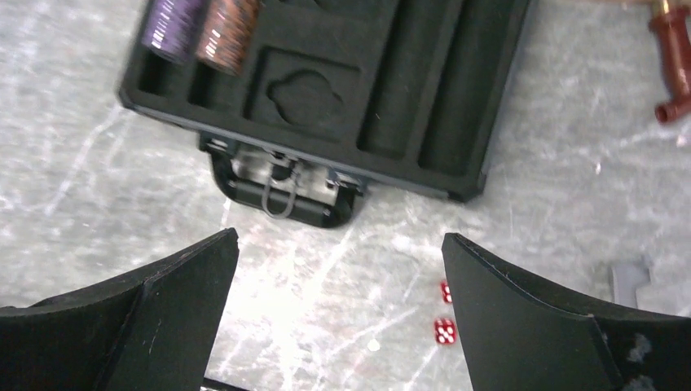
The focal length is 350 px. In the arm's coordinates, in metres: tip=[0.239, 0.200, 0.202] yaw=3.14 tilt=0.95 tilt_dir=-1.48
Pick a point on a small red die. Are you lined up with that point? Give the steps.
Small red die: at (445, 327)
Spot straight below the gripper: (374, 227)
Gap right in the image ≈ 0.065 m
Gap up in the image ≈ -0.093 m
Image right, in the arm's axes = (cos(yaw), sin(yaw)) = (cos(3.14), sin(3.14)) = (-1.000, 0.002)
Image up, in the arm's axes = (-sin(yaw), cos(yaw)) = (-0.002, -1.000)
Move = gap right × image right + gap up × image up = 0.065 × (-1.000, 0.002) + (-0.093) × (-0.002, -1.000) = (-0.065, 0.093) m
Target = tip + move = (0.239, 0.200) + (-0.065, 0.093) = (0.174, 0.293) m
Length of the move = √((-0.065)² + 0.093²) = 0.113 m
Lined up (within 0.02 m)? 0.113 ≥ 0.02, so no
